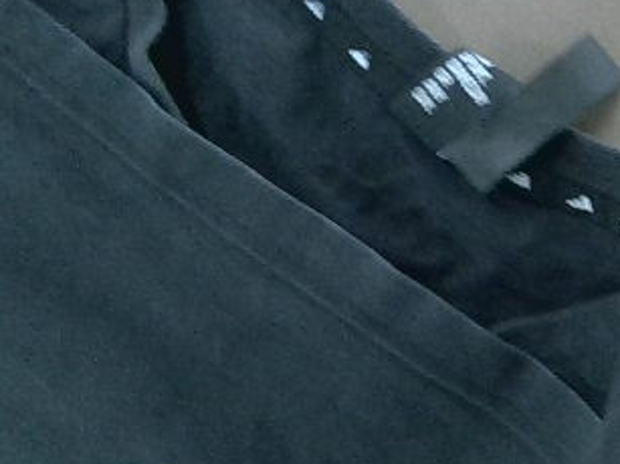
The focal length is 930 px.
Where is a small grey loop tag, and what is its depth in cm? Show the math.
Location: (580, 79)
Endpoints: (460, 172), (608, 57)
Size in pixels = √((608 − 460)² + (172 − 57)²) = 187 px
Physical size ≈ 5.4 cm
Distance = focal length × physical size ÷ size in pixels = 930 × 5.4 ÷ 187 = 26.9 cm
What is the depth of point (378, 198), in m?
0.265
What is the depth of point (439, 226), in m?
0.261
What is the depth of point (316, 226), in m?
0.255
